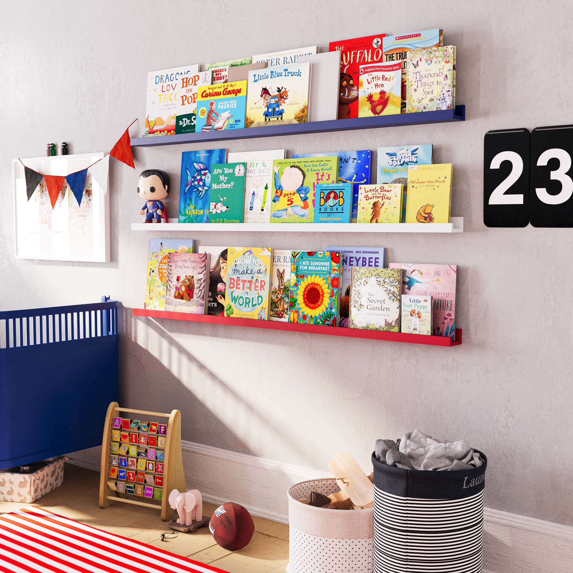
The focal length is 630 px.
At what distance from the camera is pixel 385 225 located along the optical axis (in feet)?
7.10

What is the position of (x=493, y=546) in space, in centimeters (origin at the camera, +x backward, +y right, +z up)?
(-208, 69, -86)

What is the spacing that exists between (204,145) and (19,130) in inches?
52.4

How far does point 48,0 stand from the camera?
3234 millimetres

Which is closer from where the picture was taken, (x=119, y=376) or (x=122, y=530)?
(x=122, y=530)

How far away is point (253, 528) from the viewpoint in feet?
7.56

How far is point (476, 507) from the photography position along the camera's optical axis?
5.99 ft

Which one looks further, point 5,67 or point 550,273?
point 5,67

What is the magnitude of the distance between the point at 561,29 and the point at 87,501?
2.55m

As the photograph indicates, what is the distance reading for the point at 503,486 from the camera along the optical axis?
2.06m

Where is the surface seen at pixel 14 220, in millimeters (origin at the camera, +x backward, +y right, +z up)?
(-3445, -1496, 361)

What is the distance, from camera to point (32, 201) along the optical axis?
3365mm

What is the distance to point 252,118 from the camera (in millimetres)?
2504

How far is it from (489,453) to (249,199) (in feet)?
4.30

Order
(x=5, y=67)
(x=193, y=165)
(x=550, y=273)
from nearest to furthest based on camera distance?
(x=550, y=273), (x=193, y=165), (x=5, y=67)

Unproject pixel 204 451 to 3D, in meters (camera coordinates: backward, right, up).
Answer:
(-2.76, -0.36, -0.73)

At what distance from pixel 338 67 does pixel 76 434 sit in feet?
6.32

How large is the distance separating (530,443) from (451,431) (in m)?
0.26

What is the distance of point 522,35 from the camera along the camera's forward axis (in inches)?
77.6

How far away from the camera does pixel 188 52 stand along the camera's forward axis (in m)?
2.75

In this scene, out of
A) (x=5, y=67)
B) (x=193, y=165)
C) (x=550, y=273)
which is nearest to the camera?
(x=550, y=273)

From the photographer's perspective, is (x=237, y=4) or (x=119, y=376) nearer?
(x=237, y=4)

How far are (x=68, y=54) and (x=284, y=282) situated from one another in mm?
1746
